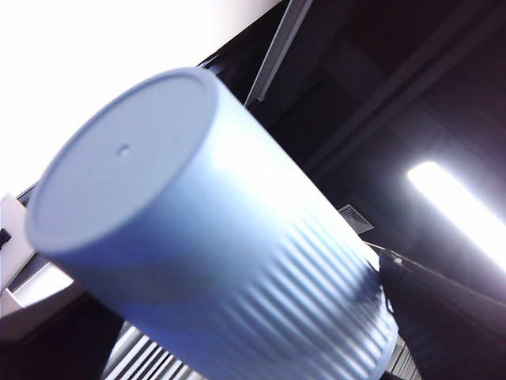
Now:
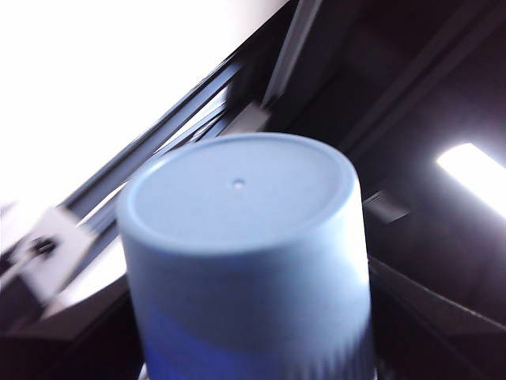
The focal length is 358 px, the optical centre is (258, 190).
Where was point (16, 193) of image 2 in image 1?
out of view
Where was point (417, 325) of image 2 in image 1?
on the gripper
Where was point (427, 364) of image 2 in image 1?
on the gripper
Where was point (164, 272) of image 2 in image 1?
on the gripper
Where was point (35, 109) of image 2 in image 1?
out of view
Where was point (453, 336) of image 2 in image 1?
on the gripper
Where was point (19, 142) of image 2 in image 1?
out of view
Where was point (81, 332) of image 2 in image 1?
on the gripper
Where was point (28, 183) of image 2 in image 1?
out of view
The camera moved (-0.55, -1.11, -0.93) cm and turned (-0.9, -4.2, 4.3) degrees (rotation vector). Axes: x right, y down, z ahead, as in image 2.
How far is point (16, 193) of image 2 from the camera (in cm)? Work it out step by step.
Same point in image 1: out of view, so can't triangulate
Depth by eye ≈ 117.8 cm
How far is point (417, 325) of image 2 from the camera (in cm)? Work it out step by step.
Same point in image 1: it moves with the camera, so can't triangulate
Depth by eye ≈ 8.7 cm
